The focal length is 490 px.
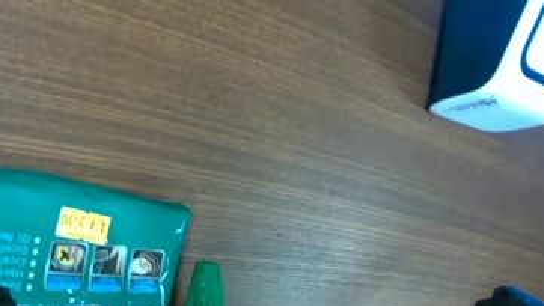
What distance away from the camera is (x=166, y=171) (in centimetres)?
24.3

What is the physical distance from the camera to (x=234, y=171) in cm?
26.4

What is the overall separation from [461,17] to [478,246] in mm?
175

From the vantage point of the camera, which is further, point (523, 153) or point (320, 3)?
point (523, 153)

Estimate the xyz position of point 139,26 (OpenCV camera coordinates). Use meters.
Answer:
(-0.064, -0.061, 0.232)

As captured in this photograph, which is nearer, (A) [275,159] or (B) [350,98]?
(A) [275,159]

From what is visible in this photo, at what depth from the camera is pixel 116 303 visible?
213 mm

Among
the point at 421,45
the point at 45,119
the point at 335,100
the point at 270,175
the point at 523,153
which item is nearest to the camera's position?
the point at 45,119

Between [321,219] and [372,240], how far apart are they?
0.046m

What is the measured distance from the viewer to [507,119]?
13.46 inches

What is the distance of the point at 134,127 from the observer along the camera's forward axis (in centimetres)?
23.3

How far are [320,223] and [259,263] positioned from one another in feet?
0.152

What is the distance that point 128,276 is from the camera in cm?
21.6

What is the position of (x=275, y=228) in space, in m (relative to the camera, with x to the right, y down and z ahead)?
(0.001, 0.043, 0.280)

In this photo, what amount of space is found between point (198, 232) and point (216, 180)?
0.094ft

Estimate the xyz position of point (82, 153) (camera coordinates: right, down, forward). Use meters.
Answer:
(-0.087, 0.000, 0.220)

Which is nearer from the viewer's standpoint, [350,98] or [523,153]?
[350,98]

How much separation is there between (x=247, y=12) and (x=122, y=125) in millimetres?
93

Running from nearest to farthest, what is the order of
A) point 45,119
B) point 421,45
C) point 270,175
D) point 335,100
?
point 45,119, point 270,175, point 335,100, point 421,45

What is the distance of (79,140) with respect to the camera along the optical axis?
0.219 metres

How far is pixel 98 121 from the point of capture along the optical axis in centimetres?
22.4

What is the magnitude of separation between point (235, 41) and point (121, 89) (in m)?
0.068

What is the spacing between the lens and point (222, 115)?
259 mm
